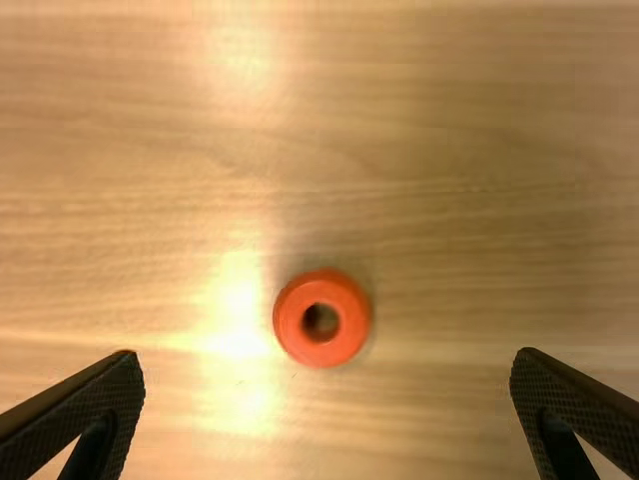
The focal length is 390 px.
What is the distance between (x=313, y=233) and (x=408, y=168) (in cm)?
5.4

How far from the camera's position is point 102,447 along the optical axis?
2.64 inches

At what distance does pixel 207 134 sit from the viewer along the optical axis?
185mm

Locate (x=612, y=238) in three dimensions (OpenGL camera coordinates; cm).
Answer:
(13.3, 0.0, -17.8)

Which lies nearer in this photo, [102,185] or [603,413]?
[603,413]

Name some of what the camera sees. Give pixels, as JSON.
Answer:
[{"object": "orange ring", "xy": [293, 320]}]

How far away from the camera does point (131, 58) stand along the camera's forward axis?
0.186 m

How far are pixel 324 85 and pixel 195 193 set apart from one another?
8.0 cm

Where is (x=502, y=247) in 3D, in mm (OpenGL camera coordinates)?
(83, -4, -181)

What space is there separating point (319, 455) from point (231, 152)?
0.152 meters

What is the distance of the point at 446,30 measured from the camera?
7.00 inches

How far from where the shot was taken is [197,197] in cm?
18.7

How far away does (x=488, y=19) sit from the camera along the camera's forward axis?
0.580 feet

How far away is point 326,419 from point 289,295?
0.068 meters

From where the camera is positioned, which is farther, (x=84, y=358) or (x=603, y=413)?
(x=84, y=358)

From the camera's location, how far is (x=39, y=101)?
0.620ft

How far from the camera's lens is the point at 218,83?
0.184 m
